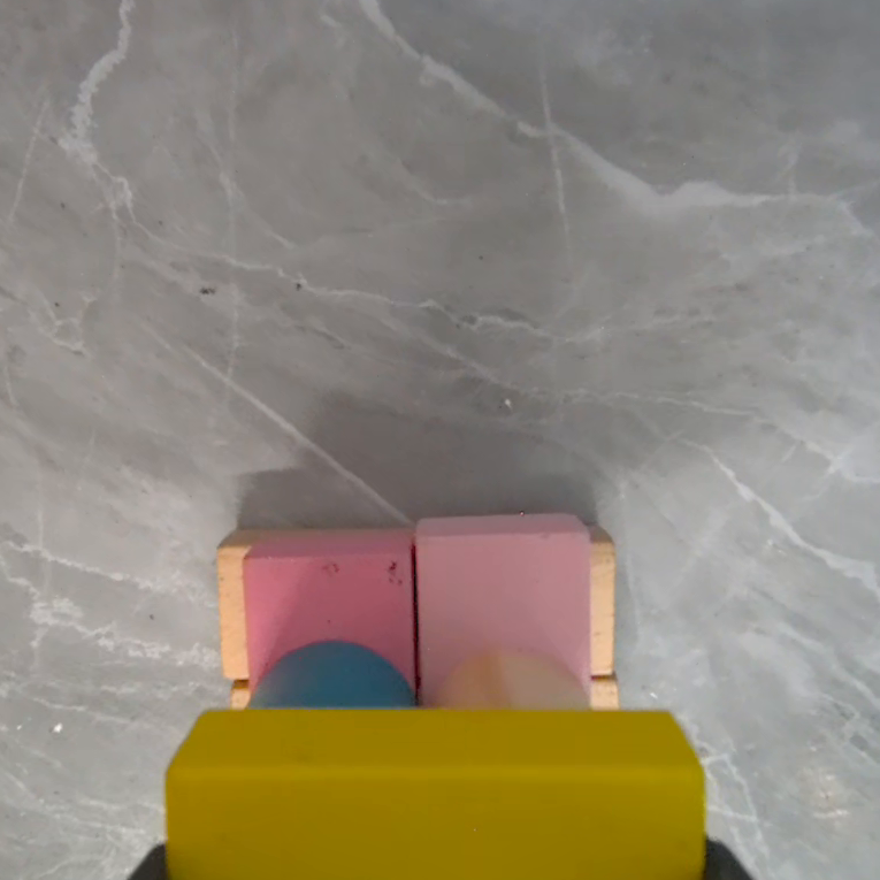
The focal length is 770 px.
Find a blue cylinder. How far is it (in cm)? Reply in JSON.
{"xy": [330, 678], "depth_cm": 12.1}
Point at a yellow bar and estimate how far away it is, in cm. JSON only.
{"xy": [431, 812], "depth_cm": 8.6}
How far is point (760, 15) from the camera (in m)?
0.148
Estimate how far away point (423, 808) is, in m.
0.086
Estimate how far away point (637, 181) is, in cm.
15.2
